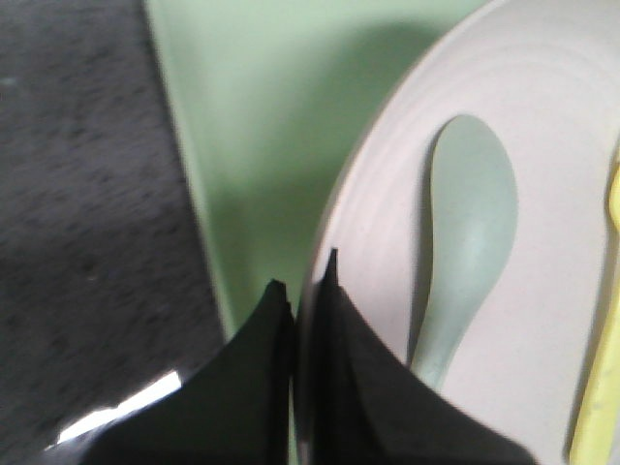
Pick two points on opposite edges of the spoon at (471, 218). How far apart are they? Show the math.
True size ≈ 8.5 cm
Opposite edges: (457, 346), (482, 121)
Size in the image = √((482 − 457)² + (346 − 121)²) = 226 px
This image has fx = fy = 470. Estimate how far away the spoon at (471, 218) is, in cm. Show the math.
Depth = focal length × true size / size in the image = 470 × 8.5 / 226 = 17.7 cm
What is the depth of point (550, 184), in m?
0.201
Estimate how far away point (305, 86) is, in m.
0.207
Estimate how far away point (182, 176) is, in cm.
18.2
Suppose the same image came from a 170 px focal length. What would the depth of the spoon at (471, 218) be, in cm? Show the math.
Depth = focal length × true size / size in the image = 170 × 8.5 / 226 = 6.4 cm
